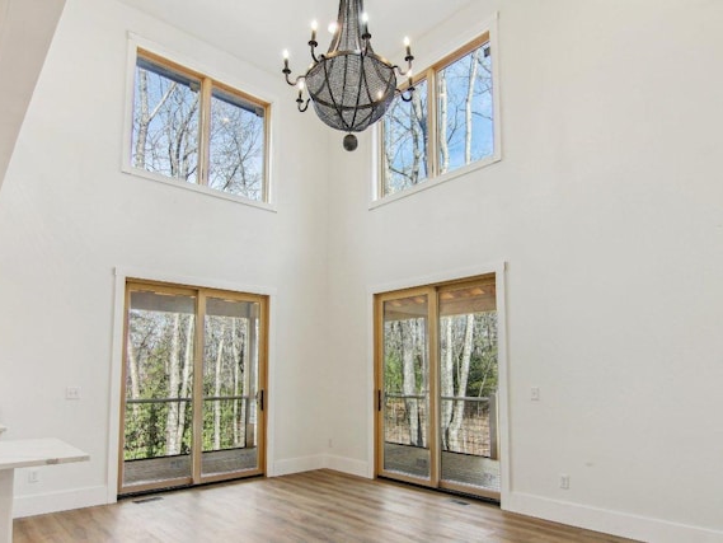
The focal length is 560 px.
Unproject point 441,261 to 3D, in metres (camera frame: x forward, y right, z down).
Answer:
(5.90, 0.84, -0.11)

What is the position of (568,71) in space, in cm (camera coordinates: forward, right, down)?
(496, 182, -176)

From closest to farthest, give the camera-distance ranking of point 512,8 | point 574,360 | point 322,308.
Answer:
point 574,360
point 512,8
point 322,308

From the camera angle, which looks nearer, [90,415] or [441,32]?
[90,415]

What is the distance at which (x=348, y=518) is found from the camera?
4643 millimetres

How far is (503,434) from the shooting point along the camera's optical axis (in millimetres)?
5032

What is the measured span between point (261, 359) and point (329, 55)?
4.04 meters

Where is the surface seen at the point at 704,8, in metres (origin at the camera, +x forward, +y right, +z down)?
(4.16, 2.52, -1.93)

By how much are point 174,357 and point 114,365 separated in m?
0.71

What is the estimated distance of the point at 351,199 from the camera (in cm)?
714

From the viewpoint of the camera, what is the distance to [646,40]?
445 centimetres

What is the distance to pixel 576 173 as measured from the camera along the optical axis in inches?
189

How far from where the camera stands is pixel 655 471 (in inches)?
160

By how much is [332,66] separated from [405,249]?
9.95ft

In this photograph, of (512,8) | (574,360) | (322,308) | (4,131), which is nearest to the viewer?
(4,131)

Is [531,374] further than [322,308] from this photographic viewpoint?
No

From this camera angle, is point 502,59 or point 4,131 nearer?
point 4,131

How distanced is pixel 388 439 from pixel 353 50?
431cm

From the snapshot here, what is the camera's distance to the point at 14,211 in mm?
4900

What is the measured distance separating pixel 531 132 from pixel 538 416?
2.54 meters

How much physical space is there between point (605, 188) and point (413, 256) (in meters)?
2.21

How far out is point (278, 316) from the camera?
22.2 ft

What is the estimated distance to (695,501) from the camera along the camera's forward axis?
3845 mm
